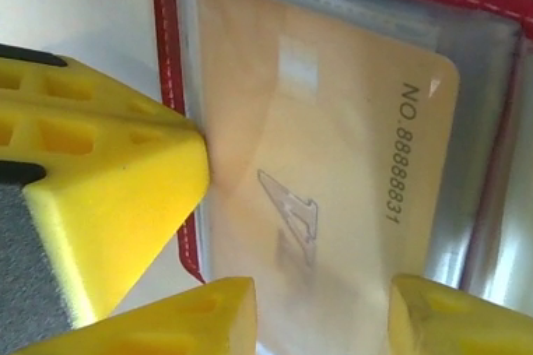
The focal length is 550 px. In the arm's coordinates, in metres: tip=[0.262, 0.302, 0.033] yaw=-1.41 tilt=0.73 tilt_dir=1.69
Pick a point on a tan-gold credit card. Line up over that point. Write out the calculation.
Tan-gold credit card: at (319, 136)
Where the gripper would land: (359, 274)
Error right in the picture: about -0.010 m
Error up in the picture: about 0.025 m
Picture right, in the arm's axes = (cos(yaw), sin(yaw)) = (cos(-1.41), sin(-1.41)) = (0.160, -0.987)
Picture up, in the arm's axes = (-sin(yaw), cos(yaw)) = (0.987, 0.160)
Move = error right * picture right + error up * picture up = -0.010 * (0.160, -0.987) + 0.025 * (0.987, 0.160) = (0.023, 0.014) m
New position = tip + move = (0.262, 0.302) + (0.023, 0.014) = (0.285, 0.316) m
Length of the move = sqrt(0.023^2 + 0.014^2) = 0.027 m
Lined up before moving (within 0.02 m)? 0.027 >= 0.02, so no
